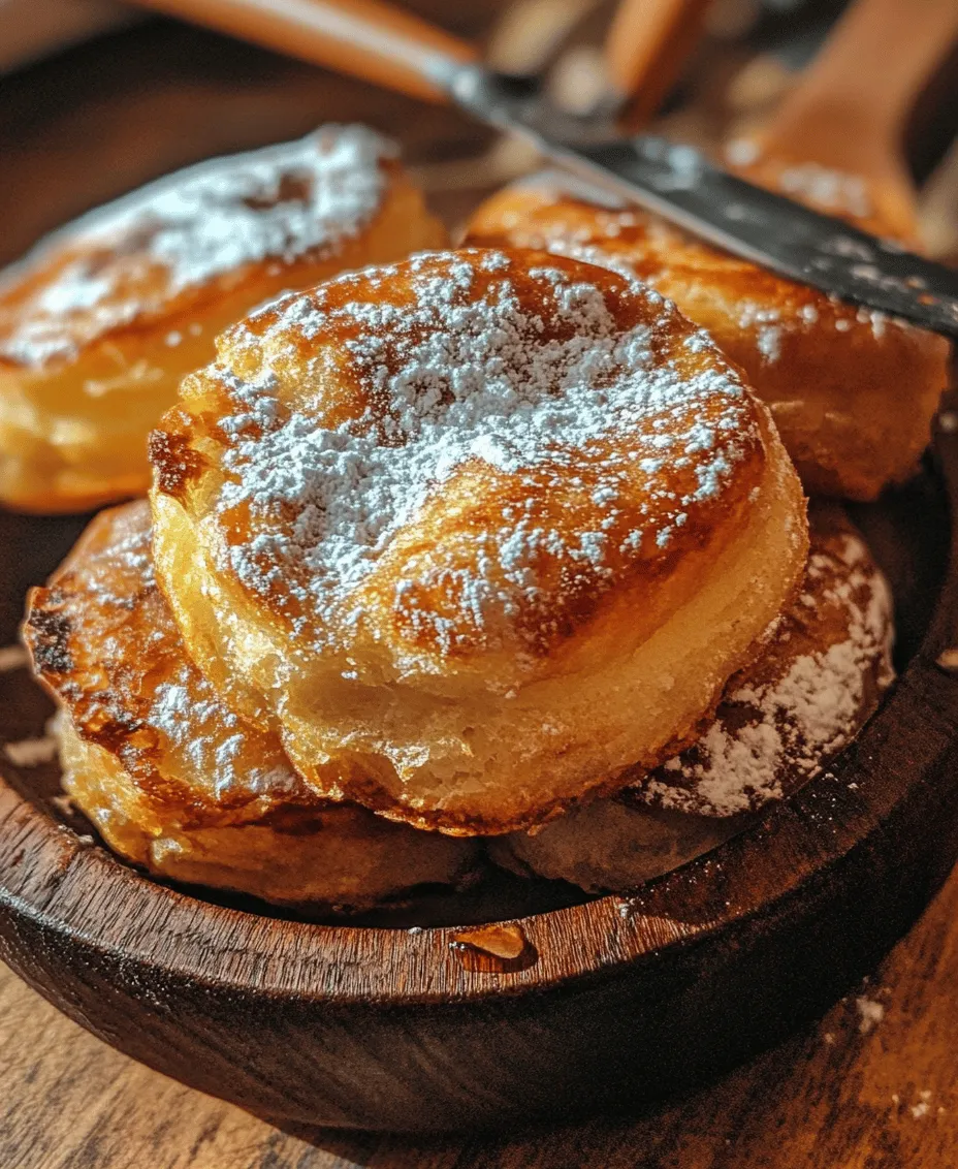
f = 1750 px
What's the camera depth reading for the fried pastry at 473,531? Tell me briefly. Its depth is about 8.1 inches.
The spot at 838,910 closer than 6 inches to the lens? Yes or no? No.
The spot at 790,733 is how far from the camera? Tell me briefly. I'd say 8.9 inches.
